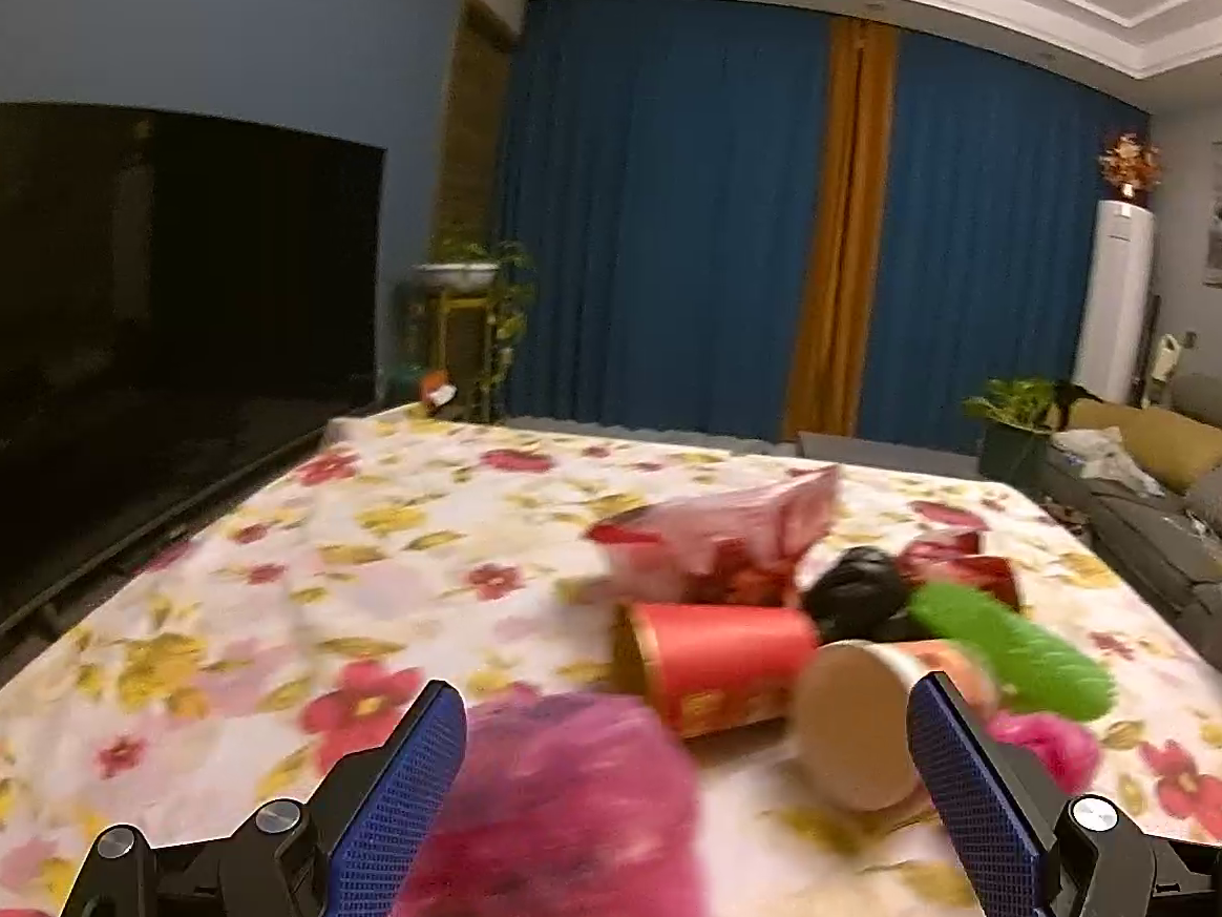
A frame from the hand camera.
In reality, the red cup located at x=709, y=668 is 5.6 centimeters wide.
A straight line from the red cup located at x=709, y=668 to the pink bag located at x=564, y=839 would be 10.9 centimeters long.
